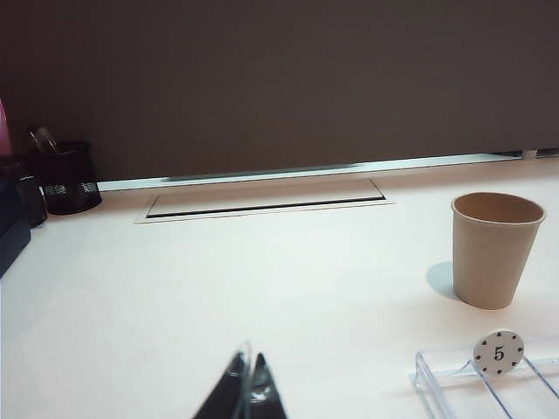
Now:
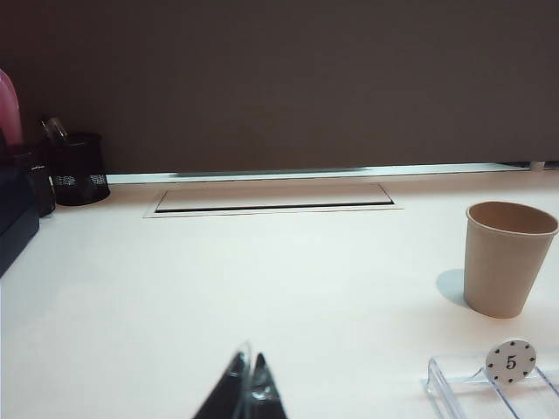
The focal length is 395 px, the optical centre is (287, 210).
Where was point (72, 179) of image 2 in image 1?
[62, 188]
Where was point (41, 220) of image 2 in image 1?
[33, 230]
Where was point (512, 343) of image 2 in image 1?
[498, 334]
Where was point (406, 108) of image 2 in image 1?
[394, 103]
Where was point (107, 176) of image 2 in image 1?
[98, 184]
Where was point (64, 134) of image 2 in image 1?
[53, 144]
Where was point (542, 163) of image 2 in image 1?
[535, 151]
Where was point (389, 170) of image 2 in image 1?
[380, 165]
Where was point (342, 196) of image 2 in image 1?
[334, 194]
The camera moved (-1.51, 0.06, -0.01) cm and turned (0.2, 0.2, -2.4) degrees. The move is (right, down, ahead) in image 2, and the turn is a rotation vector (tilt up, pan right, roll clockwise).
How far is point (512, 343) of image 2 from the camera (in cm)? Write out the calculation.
Same point in image 1: (498, 334)
Lens distortion: small
Without the rotation = (498, 334) rotated by (-0.2, -0.2, 2.4) degrees = (491, 344)
Disparity in x = 491 - 512 = -21 px
Pixels from centre = 491 - 287 = 204 px
Depth = (focal length × move right - pixels from centre × move ahead) / disparity = (395 × (-1.51) - 204 × (-0.01)) / (-21) = (-596.45 - (-2.04)) / (-21) = -594.41 / (-21) = 28.3 cm
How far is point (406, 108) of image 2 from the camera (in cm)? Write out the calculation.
Same point in image 1: (394, 103)
Lens distortion: small
Without the rotation = (394, 103) rotated by (-0.2, -0.2, 2.4) degrees = (397, 109)
Disparity in x = 397 - 406 = -9 px, too small to triangulate
Depth ≈ 67.1 cm
